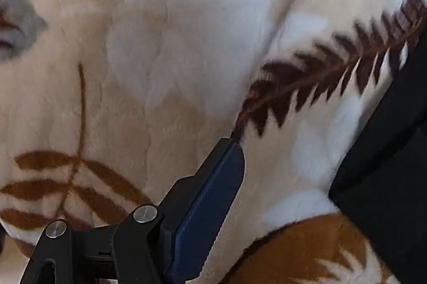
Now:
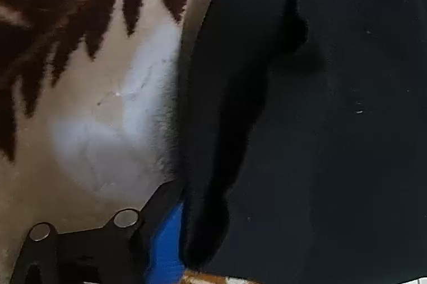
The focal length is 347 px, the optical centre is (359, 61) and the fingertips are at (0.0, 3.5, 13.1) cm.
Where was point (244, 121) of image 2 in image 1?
[385, 156]
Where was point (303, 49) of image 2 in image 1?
out of view
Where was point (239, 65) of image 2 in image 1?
[396, 126]
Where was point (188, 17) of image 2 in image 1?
[371, 97]
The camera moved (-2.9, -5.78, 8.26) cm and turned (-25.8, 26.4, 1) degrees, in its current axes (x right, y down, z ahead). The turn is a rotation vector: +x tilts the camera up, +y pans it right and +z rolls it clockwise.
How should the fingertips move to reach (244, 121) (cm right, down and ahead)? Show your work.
Same point in image 1: (385, 156)
Lens distortion: small
Without the rotation = (385, 156) rotated by (25.8, -26.4, -1) degrees = (217, -4)
Shift in y = -4 − 121 = -125 px
Pixels from centre = -4 − 61 = -65 px
Depth = (focal length × move down − pixels from centre × move ahead) / shift = (347 × (-5.78) − (-65) × 8.26) / (-125) = (-2005.66 − (-536.9)) / (-125) = -1468.76 / (-125) = 11.8 cm
Right of the camera ≈ -4.1 cm
Down from the camera ≈ 2.2 cm
From the fingertips = (right, down, depth) − fingertips = (-4.1, 2.2, 11.8) − (0.0, 3.5, 13.1) = (-4.1, -1.3, -1.3) cm
Is that point where the fingertips would close? maybe
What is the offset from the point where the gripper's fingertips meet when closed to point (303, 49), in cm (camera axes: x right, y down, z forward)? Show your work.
Same point in image 1: out of view, so can't triangulate
Estimated depth ≈ 13.9 cm
Right of the camera = (x − centre x) × depth / focal length = (303 − 359) × 13.9 / 347 = -2.2 cm
Down from the camera = (y − centre y) × depth / focal length = (49 − 61) × 13.9 / 347 = -0.5 cm
From the fingertips = (right, down, depth) − fingertips = (-2.2, -0.5, 13.9) − (0.0, 3.5, 13.1) = (-2.2, -4.0, 0.8) cm
Is that point where the fingertips would close? no
